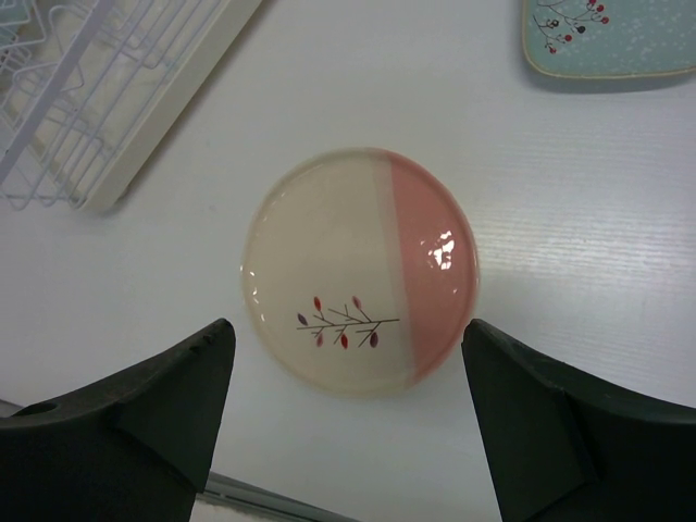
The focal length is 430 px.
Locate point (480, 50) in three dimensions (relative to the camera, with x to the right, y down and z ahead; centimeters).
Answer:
(10.3, -17.3, 34.4)

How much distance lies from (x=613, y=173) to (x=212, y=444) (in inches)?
12.67

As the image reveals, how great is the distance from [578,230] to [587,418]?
0.284 metres

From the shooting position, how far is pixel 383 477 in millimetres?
365

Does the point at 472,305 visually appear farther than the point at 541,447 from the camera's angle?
Yes

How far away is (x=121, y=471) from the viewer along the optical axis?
0.248 ft

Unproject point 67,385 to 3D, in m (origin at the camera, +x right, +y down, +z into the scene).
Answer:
(-0.330, 0.141, 0.489)

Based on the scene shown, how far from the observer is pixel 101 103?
466 millimetres

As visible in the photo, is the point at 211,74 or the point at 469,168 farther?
the point at 211,74

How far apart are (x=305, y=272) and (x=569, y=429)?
1.028ft

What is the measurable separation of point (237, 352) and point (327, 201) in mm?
171

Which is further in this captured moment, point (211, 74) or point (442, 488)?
point (211, 74)

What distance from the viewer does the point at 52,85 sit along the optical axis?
0.306 m

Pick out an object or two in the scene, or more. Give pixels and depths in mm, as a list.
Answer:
- rack [65,120]: 484 mm

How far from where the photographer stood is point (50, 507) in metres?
0.061

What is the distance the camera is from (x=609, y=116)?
1.026 feet

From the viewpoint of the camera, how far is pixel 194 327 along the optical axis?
1.414 ft

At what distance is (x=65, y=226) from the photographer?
1.627ft
